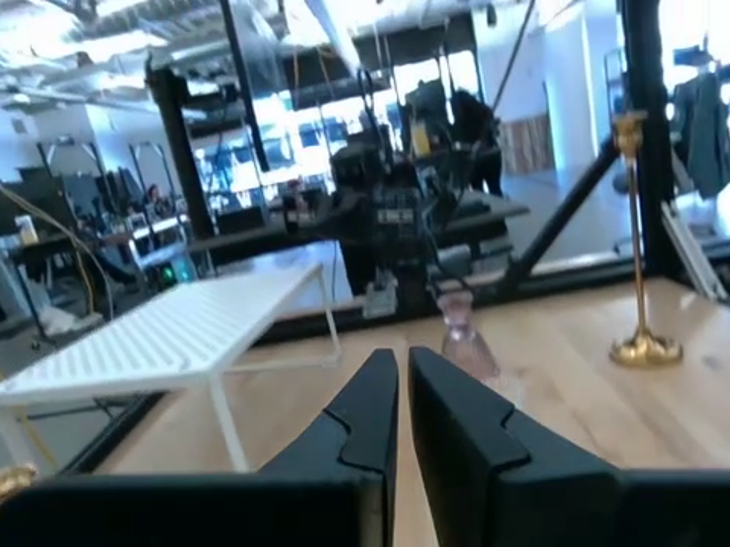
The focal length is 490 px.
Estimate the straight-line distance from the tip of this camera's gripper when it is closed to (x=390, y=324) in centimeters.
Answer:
64.8

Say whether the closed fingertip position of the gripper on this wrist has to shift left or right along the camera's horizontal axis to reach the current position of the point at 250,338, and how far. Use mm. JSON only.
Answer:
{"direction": "left", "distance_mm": 107}

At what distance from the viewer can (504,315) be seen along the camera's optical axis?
2.310ft

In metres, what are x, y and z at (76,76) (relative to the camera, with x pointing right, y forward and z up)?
(-2.735, 4.566, 1.868)

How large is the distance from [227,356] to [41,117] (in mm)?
5556

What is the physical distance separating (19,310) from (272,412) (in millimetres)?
5829

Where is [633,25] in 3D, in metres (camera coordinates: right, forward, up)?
(0.346, 0.644, 0.321)

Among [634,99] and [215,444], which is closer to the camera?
[215,444]

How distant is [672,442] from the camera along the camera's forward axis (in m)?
0.378

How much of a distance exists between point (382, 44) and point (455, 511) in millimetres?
4775

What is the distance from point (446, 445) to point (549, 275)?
2.428 feet

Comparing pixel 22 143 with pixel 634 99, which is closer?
pixel 634 99

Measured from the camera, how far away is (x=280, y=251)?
111.4 cm

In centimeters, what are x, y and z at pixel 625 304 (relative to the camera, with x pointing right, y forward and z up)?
(34.2, 65.2, -4.1)

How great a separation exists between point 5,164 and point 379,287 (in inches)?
208.18

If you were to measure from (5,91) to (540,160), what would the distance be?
5060mm

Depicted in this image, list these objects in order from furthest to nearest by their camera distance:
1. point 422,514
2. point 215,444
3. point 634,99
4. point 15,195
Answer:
1. point 15,195
2. point 634,99
3. point 215,444
4. point 422,514

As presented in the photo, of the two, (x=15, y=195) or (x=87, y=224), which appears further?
(x=87, y=224)

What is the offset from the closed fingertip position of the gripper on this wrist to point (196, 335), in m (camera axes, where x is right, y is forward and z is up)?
(-0.157, 0.325, -0.035)

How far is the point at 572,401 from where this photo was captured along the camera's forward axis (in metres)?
0.459

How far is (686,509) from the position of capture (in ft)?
0.117

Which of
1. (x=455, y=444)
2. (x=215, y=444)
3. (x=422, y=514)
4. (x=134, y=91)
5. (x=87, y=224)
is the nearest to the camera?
(x=455, y=444)

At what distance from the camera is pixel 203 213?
114.4 cm

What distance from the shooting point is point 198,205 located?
1.138m

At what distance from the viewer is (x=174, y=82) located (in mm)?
1093

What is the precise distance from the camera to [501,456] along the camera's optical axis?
6.1cm

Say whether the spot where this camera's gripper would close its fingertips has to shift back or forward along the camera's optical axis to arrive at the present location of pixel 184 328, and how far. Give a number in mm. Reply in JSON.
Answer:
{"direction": "forward", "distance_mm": 356}
